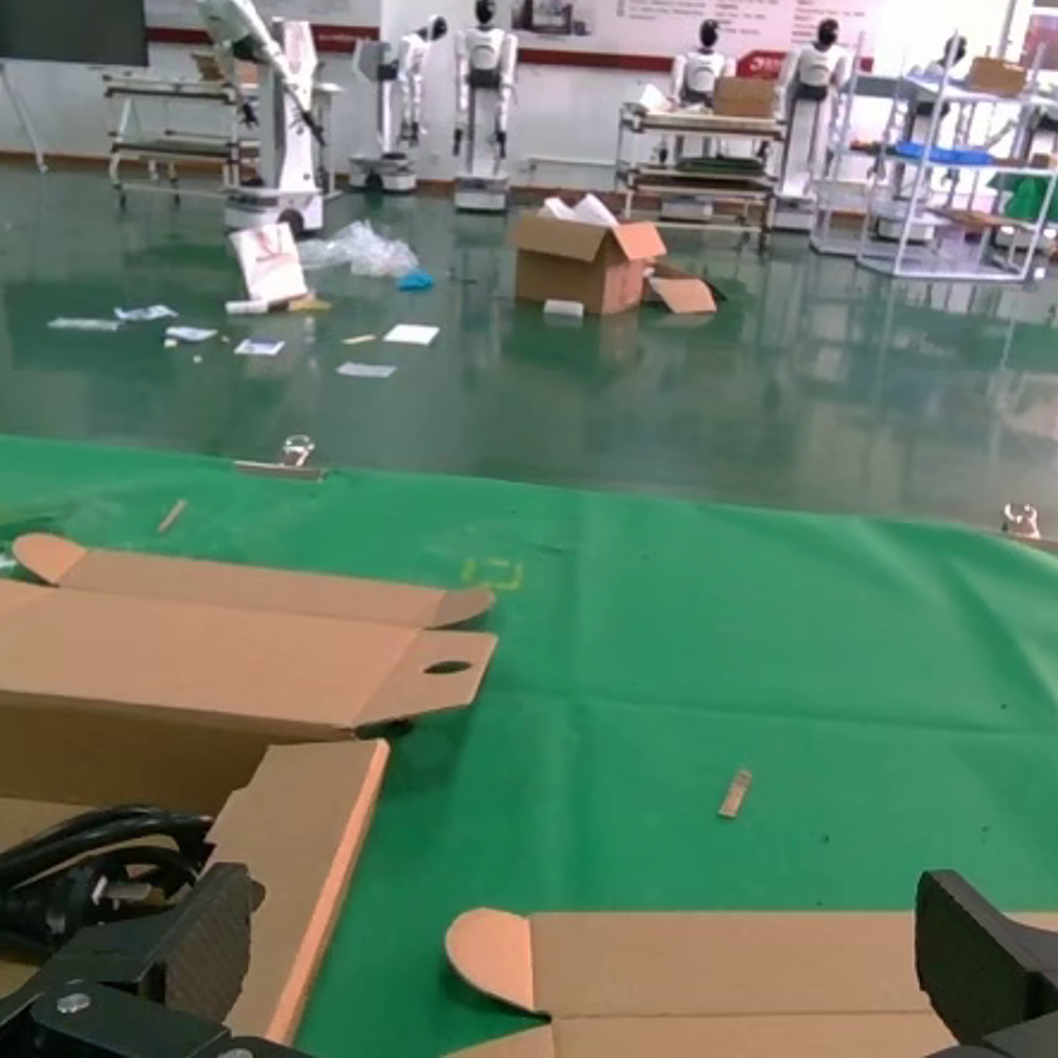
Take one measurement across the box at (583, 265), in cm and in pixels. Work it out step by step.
Actual size ≈ 56.7 cm
Endpoints: (517, 261), (643, 270)
Size in the image = √((643 - 517)² + (270 - 261)²) = 126 px
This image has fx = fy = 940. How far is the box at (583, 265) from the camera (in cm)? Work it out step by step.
Depth = focal length × actual size / size in the image = 940 × 56.7 / 126 = 423.0 cm
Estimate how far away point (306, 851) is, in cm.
33.1
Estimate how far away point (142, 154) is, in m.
5.61
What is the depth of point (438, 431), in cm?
290.3
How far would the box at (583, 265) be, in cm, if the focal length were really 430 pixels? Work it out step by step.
Depth = focal length × actual size / size in the image = 430 × 56.7 / 126 = 193.5 cm
